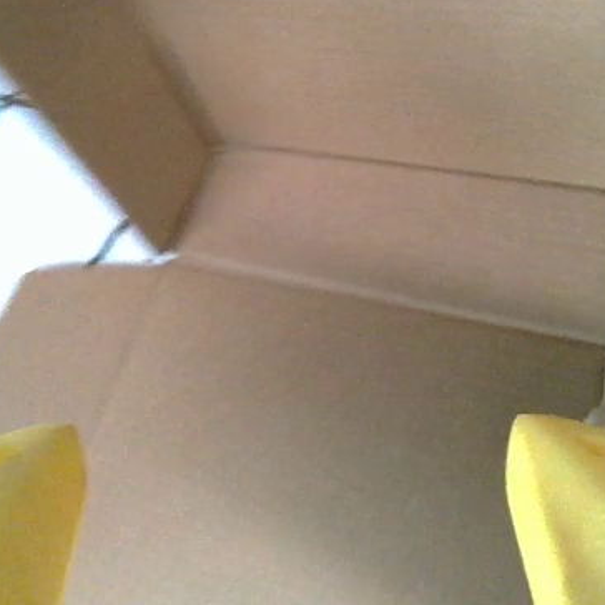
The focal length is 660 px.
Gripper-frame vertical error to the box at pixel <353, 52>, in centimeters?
Up by 2.9 cm
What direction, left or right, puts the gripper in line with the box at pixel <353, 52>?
Right
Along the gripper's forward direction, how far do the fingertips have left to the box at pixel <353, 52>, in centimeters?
12.2 cm
